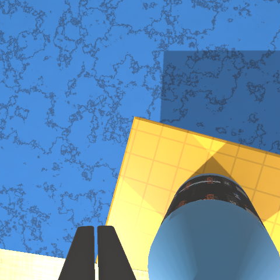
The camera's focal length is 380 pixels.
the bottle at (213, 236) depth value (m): 0.2
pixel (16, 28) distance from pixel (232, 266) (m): 1.3
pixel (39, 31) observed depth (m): 1.3
